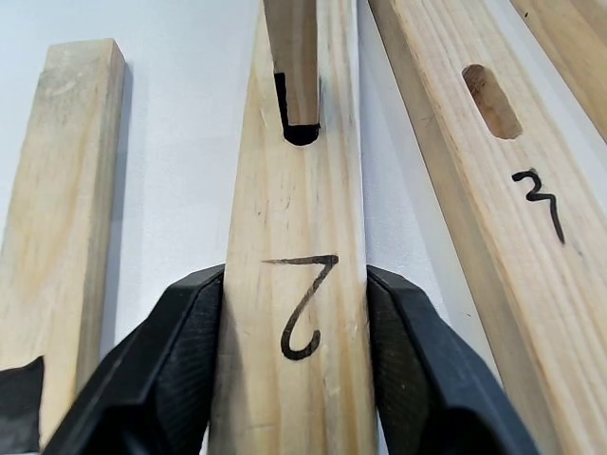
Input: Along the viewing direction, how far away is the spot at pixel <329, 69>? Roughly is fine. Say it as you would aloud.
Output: Eleven centimetres.
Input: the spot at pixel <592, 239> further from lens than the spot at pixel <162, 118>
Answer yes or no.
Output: No.
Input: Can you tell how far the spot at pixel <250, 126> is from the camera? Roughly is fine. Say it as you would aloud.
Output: Eleven centimetres.
